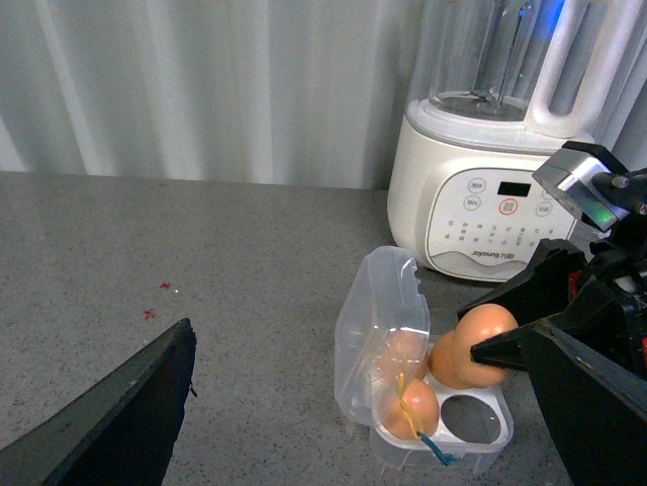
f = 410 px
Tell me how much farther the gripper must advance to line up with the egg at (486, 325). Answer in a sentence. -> Projected onto the approach axis, the distance from the fingertips to the egg at (486, 325) comes to 12.7 centimetres.
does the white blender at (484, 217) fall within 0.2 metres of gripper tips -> No.
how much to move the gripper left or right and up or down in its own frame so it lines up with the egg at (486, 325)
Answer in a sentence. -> To line the gripper up with the egg at (486, 325) in its own frame, it should move 9.9 centimetres to the right and 10.6 centimetres down.
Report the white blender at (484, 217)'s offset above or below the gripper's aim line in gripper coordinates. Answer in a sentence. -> The up/down move of the end effector in its own frame that lines it up with the white blender at (484, 217) is 11.0 centimetres down.
